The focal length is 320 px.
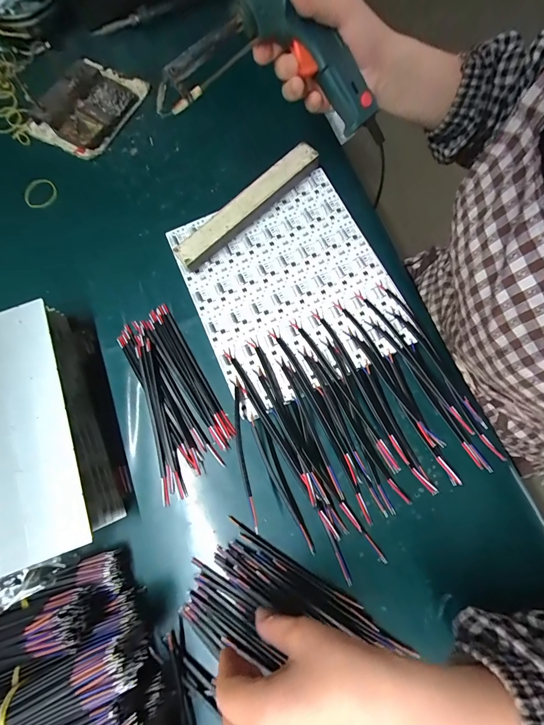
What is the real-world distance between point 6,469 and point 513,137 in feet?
1.582

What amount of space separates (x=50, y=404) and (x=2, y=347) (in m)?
0.080

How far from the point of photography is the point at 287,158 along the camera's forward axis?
0.358 metres

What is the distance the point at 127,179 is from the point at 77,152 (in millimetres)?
83

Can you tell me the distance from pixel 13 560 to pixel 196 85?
42.7 cm

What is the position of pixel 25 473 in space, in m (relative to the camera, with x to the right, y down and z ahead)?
(-0.222, 0.100, 0.284)

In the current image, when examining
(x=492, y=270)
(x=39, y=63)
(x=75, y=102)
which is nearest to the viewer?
(x=492, y=270)

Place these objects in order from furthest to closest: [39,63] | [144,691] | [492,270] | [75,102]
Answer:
[39,63]
[75,102]
[144,691]
[492,270]

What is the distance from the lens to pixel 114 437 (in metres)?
0.357

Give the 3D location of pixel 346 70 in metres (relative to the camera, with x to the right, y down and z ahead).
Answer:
(0.069, -0.271, 0.292)

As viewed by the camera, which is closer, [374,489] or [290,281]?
[374,489]

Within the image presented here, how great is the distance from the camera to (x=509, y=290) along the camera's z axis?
221mm

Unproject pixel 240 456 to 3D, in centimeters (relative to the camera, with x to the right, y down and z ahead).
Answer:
(-2.9, 8.6, 28.8)

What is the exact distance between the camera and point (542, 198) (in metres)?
0.197

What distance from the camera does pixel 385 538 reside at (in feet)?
0.998

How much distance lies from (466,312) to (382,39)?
268 mm

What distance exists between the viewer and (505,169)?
226mm

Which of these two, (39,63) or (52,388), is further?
(39,63)

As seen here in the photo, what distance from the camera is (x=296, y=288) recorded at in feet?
1.136

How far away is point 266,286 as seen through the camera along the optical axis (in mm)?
350

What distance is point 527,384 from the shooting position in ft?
0.752

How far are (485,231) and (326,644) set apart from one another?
1.018ft

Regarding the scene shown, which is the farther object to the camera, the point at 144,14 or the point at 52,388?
the point at 144,14
